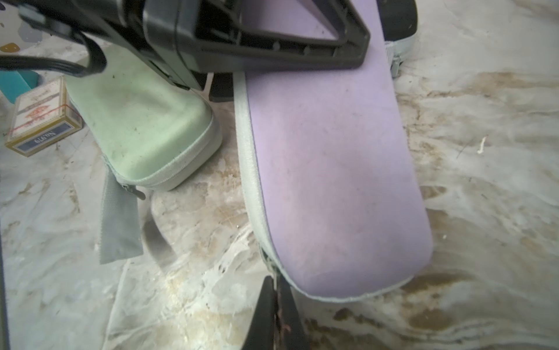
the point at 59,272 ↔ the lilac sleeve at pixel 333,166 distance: 20.1 centimeters
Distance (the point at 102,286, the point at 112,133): 9.7 centimeters
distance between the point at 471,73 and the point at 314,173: 20.0 centimeters
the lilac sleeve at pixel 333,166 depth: 8.9 centimeters
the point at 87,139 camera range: 20.7 centimeters
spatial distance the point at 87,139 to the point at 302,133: 24.2 centimeters
